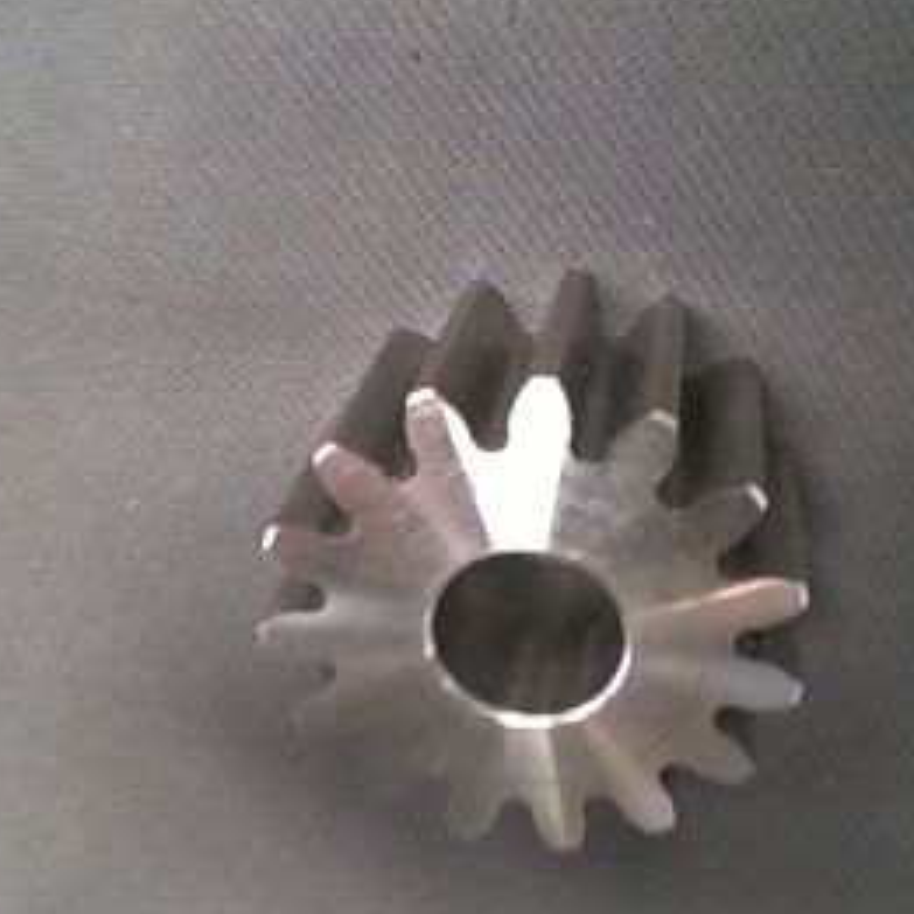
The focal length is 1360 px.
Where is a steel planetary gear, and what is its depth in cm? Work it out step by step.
Location: (530, 544)
Endpoints: (338, 423), (778, 709)
Size in the image = sqrt((778 - 338)^2 + (709 - 423)^2) = 525 px
Real size: about 4.0 cm
Depth = focal length * real size / size in the image = 1360 * 4.0 / 525 = 10.4 cm
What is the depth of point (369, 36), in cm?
10.5
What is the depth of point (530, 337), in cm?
11.6
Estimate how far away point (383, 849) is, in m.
0.150
